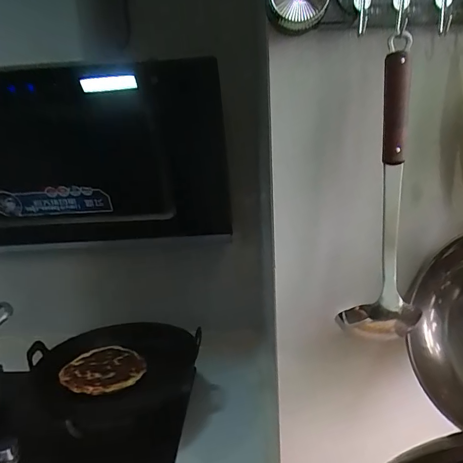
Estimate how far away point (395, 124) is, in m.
0.370
